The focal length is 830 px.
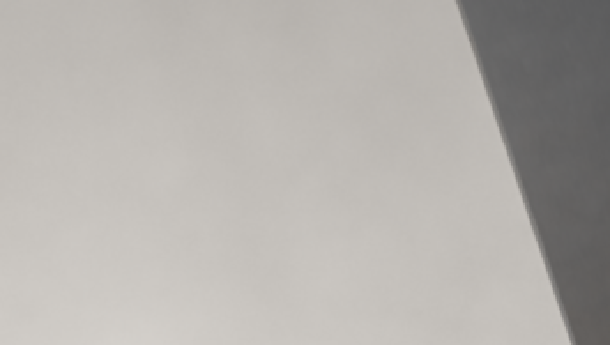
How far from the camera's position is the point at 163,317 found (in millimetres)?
251

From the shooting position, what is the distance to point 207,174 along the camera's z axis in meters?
0.244

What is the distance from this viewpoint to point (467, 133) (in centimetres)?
25.0

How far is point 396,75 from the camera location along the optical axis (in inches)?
9.63
